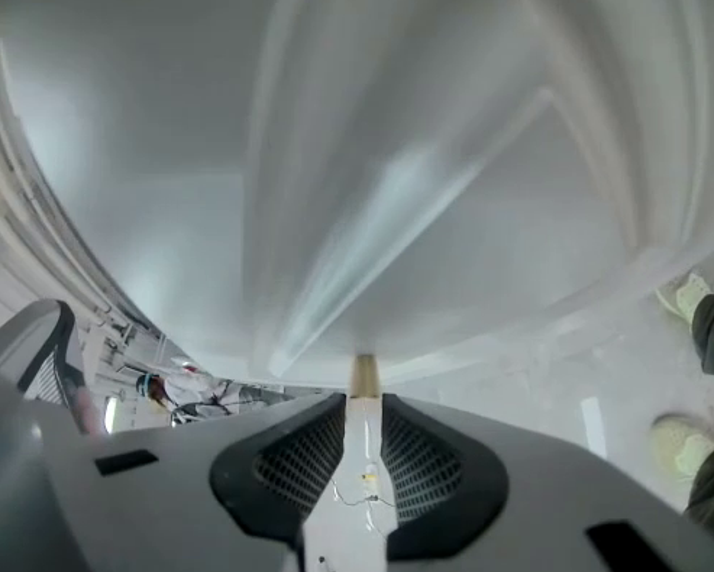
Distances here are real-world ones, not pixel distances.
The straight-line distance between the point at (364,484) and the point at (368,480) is 68 millimeters.
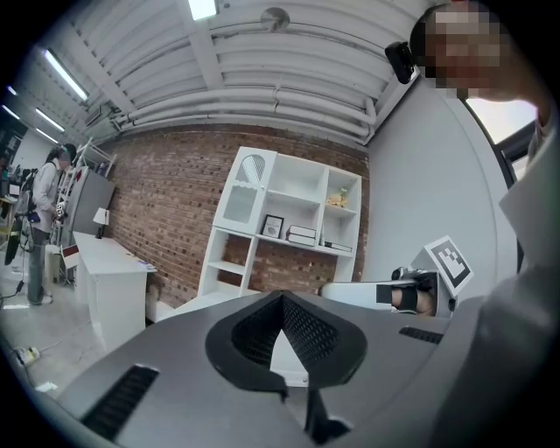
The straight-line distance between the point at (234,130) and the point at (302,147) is 843 millimeters.
